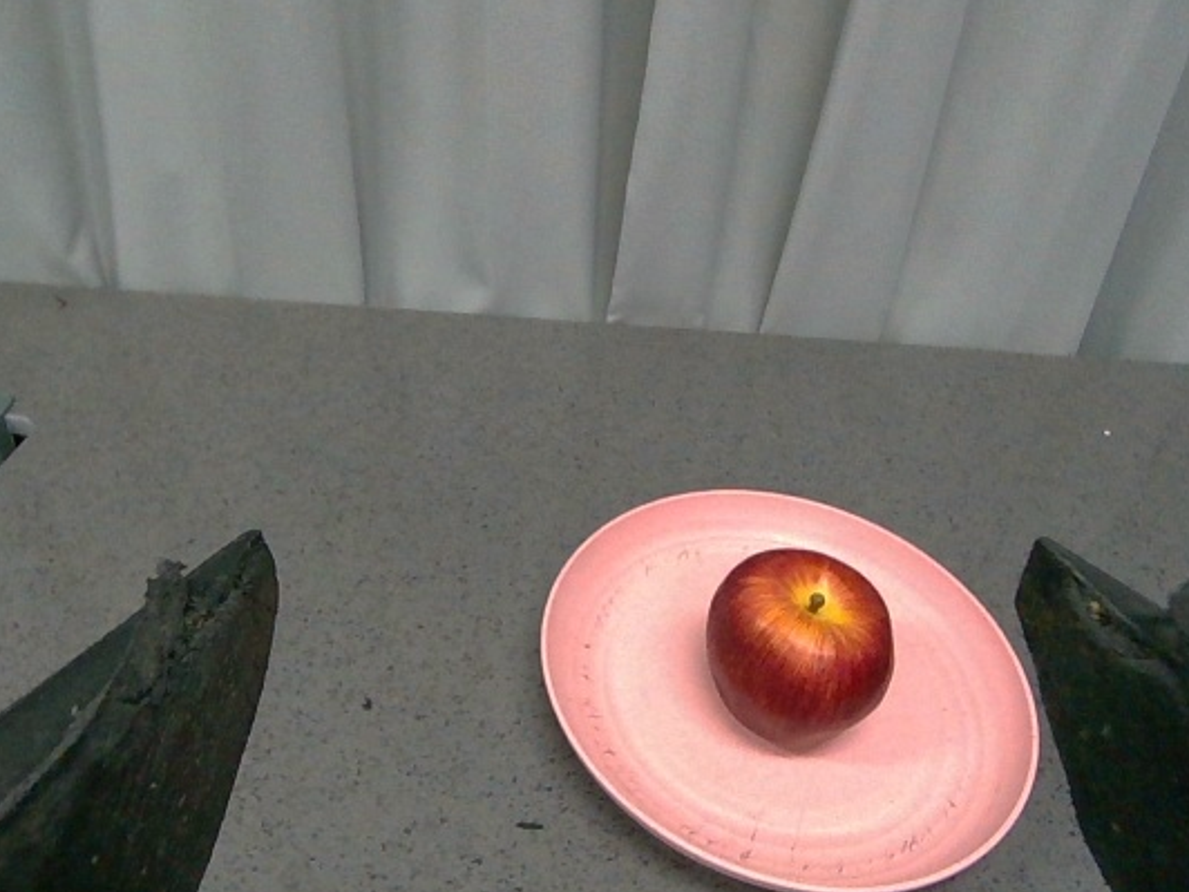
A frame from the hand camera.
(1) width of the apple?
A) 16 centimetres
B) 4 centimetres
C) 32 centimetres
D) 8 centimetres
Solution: D
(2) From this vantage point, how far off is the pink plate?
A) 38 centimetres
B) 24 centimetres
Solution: A
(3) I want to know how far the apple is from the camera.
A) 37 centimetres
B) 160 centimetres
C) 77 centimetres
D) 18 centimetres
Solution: A
